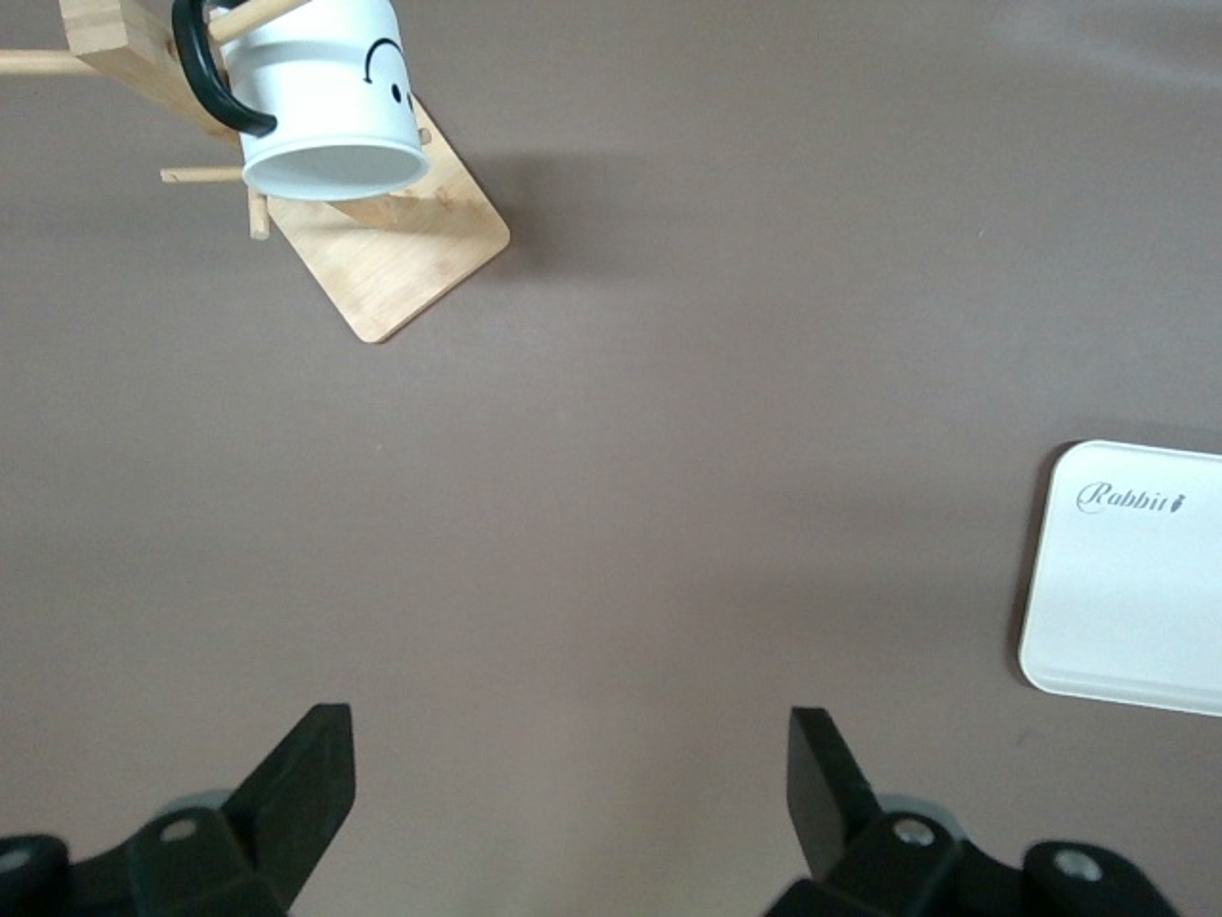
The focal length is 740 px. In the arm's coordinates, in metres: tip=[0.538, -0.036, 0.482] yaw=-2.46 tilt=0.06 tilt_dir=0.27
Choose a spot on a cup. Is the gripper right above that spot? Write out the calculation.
Cup: pixel (316, 100)
Where the gripper would land: (638, 502)
Error right in the picture ≈ -0.141 m
Error up in the picture ≈ 0.228 m
Picture right, in the arm's axes = (cos(yaw), sin(yaw)) = (cos(-2.46), sin(-2.46)) = (-0.777, -0.630)
Picture up, in the arm's axes = (-sin(yaw), cos(yaw)) = (0.630, -0.777)
Move = error right × picture right + error up × picture up = -0.141 × (-0.777, -0.630) + 0.228 × (0.630, -0.777) = (0.253, -0.088) m
Target = tip + move = (0.538, -0.036) + (0.253, -0.088) = (0.791, -0.124) m
Length of the move = √(0.253² + (-0.088)²) = 0.268 m
Lined up (within 0.02 m)? 0.268 ≥ 0.02, so no
